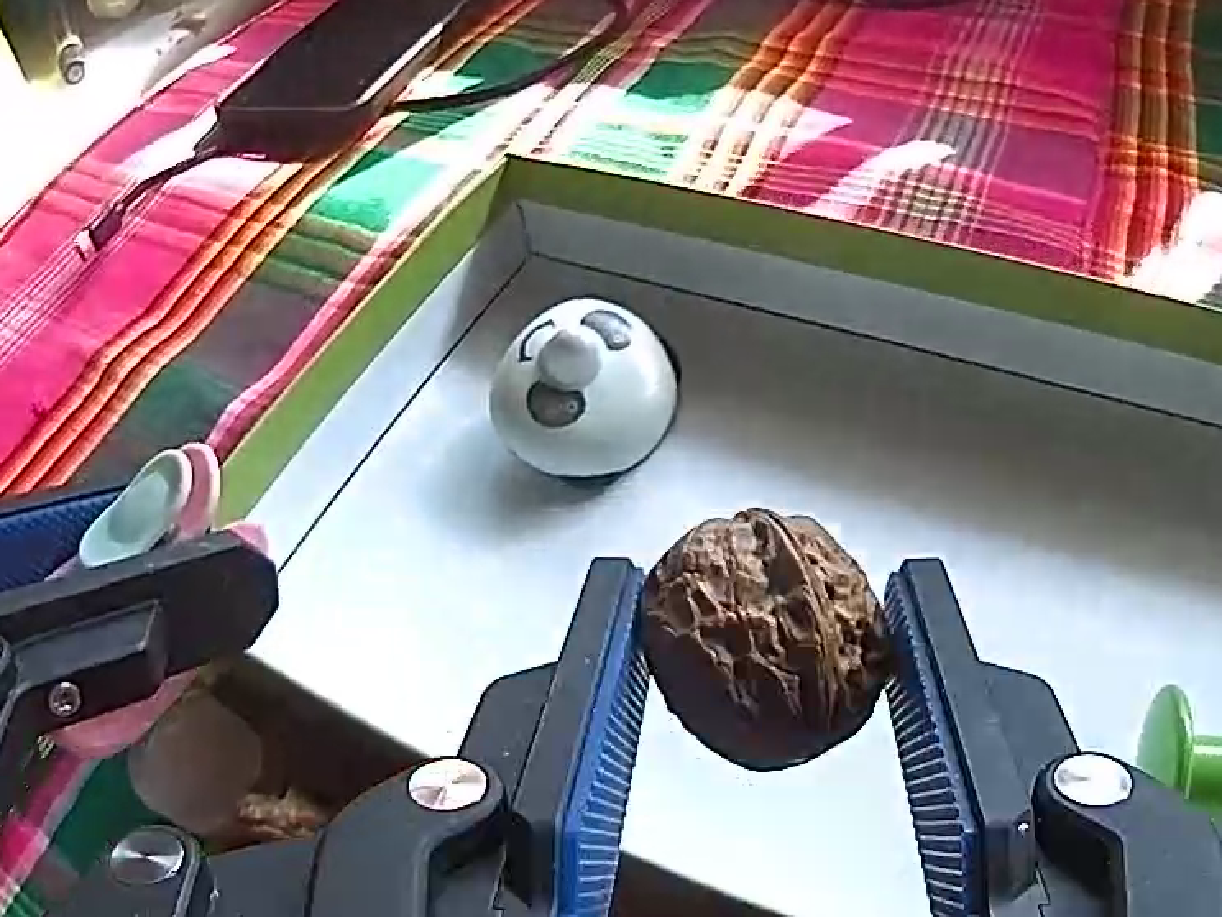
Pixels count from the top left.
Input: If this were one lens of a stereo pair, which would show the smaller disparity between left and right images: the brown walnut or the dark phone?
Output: the dark phone
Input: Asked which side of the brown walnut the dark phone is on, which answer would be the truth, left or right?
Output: left
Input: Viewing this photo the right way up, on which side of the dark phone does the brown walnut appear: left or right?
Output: right
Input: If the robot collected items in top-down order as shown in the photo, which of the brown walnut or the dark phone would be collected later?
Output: the brown walnut
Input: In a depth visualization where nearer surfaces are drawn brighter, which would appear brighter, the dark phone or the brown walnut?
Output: the brown walnut
